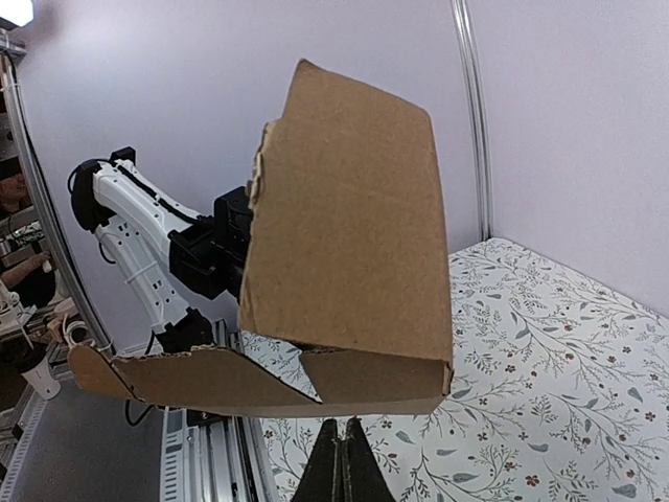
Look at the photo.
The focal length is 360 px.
Question: For the surface at <476, 243> and the surface at <272, 152>, whose distance to the camera is larger?
Answer: The surface at <476, 243>.

Question: The surface at <98, 181> is how far from the camera? Give it in m.
Answer: ~0.398 m.

Question: What is the depth value of the surface at <121, 133>? Give it in m.
Answer: ~0.588 m.

Question: What's the as-the-crow-flies distance from the surface at <418, 138> to the surface at <476, 243>? Give it in m.
Answer: ~0.931 m.

Question: Camera distance of the surface at <180, 253>? Give it in m.
Answer: ~0.365 m.

Question: Let me know whether the surface at <264, 429> is farther from the camera than 0.2 m.
Answer: Yes.

Question: What's the range from the camera to the surface at <418, 138>? Give it in m.
Answer: ~0.110 m.

Question: How far apart, point to point, are the surface at <272, 152> and the surface at <180, 253>? Give it in m.
Answer: ~0.322 m.

